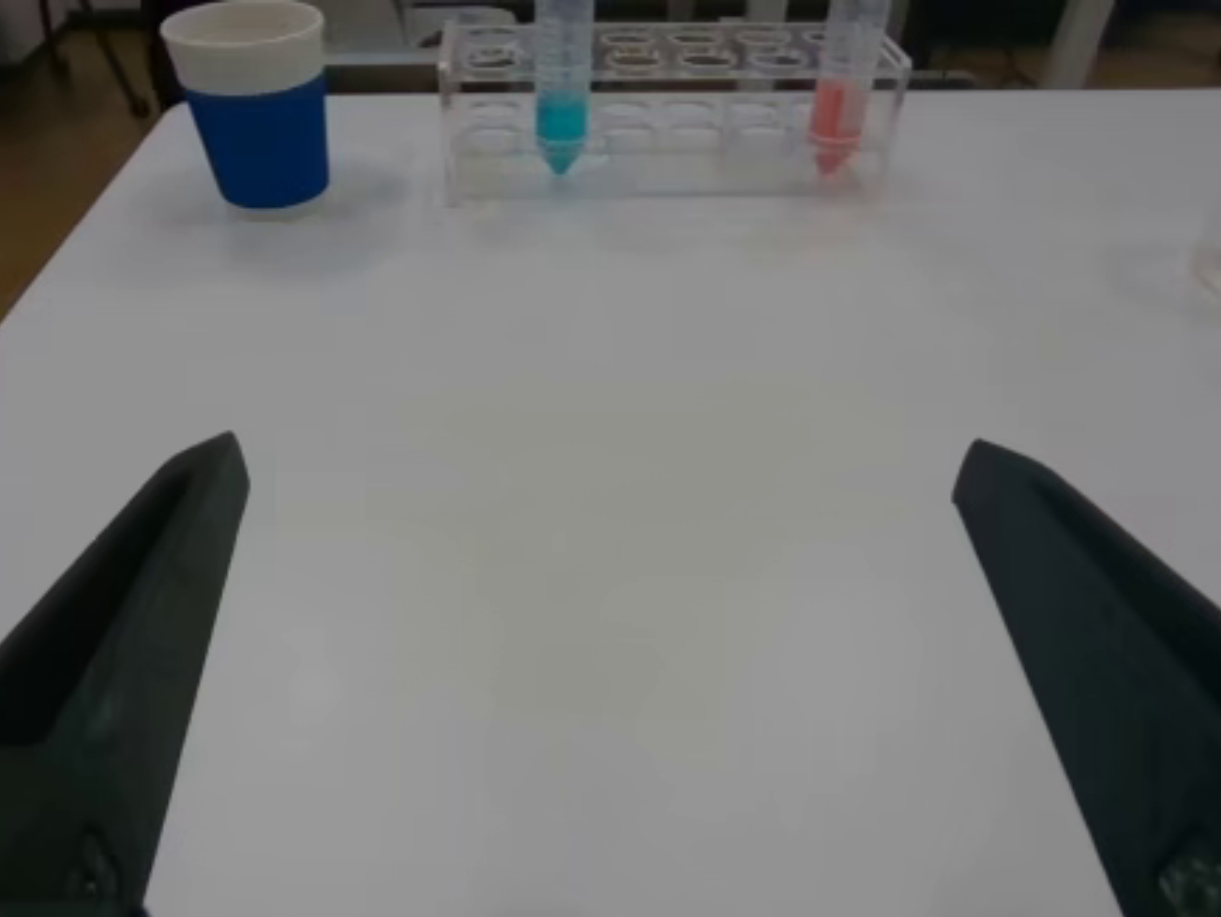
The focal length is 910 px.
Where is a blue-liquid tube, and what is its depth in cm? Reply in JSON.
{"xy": [566, 125], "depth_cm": 47.1}
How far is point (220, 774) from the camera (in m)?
0.250
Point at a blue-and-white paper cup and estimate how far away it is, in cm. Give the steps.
Position in the image: (248, 54)
Endpoints: (192, 109), (322, 104)
Apparent span = √((322 − 192)² + (109 − 104)²) = 130 px
True span ≈ 6.2 cm
Distance from the camera = focal length × true span / apparent span = 910 × 6.2 / 130 = 43.4 cm
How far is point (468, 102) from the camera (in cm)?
55.7
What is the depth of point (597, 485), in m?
0.333
